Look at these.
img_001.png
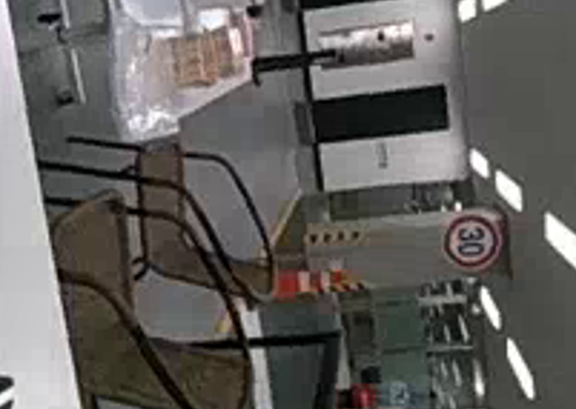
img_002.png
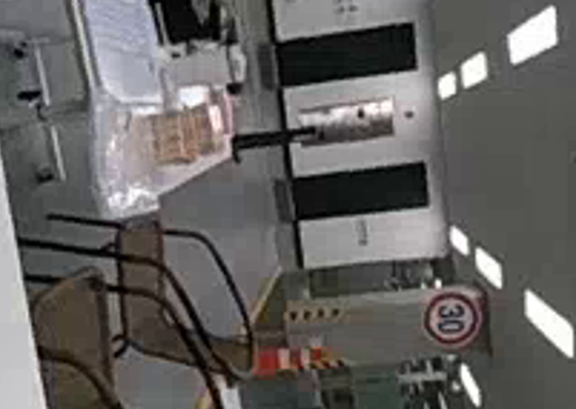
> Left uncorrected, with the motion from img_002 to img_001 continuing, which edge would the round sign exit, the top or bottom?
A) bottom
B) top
B) top
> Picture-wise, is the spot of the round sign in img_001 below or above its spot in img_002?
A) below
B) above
B) above
